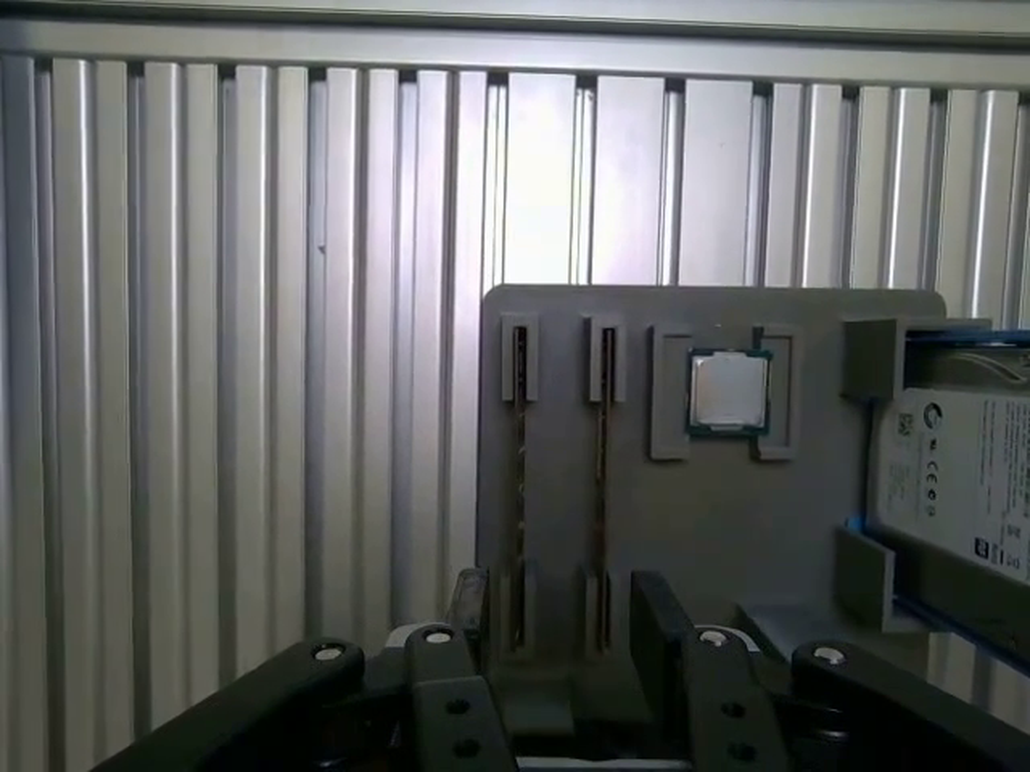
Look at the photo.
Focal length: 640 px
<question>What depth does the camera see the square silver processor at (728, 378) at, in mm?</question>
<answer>Looks like 268 millimeters.</answer>
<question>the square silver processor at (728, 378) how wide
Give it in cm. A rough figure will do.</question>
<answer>I'd say 3 centimeters.</answer>
